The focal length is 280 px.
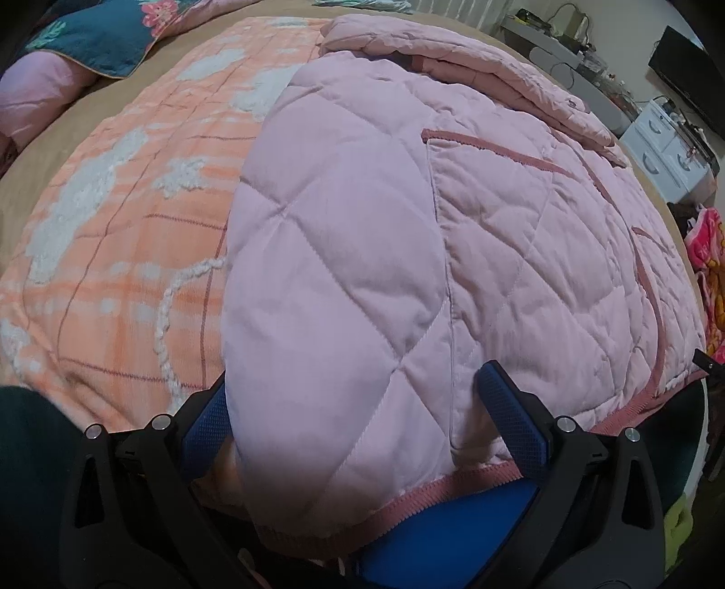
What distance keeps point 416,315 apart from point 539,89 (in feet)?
1.14

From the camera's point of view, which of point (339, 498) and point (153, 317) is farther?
point (153, 317)

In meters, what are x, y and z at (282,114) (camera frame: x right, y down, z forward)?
(-0.044, -0.097, 0.130)

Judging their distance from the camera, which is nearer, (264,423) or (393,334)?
(264,423)

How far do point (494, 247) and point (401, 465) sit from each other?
0.310ft

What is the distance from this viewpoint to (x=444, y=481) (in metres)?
0.08

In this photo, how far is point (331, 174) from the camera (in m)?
0.11

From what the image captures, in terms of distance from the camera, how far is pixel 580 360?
102 mm

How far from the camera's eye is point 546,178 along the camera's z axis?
0.14 metres

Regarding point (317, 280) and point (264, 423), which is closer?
point (264, 423)

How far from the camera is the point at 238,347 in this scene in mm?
76

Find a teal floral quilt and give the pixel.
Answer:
(104, 41)

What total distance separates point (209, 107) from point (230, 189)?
127 millimetres

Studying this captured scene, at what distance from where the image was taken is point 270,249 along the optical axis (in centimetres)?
9.1

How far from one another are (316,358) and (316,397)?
0.01 m

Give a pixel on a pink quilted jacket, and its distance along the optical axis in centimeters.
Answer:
(476, 217), 11.7 centimeters

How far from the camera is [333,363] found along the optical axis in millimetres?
78

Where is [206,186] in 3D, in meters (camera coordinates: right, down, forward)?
(-0.084, -0.055, 0.127)

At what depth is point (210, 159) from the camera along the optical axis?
13.7 cm
